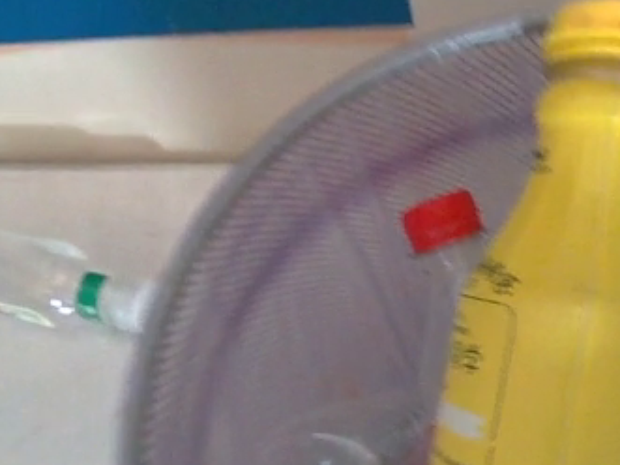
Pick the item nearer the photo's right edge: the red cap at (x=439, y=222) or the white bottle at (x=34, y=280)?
the red cap
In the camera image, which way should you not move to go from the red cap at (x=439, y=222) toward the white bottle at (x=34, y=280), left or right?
right
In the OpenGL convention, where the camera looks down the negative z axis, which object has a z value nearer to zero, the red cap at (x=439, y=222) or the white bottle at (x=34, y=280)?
the red cap
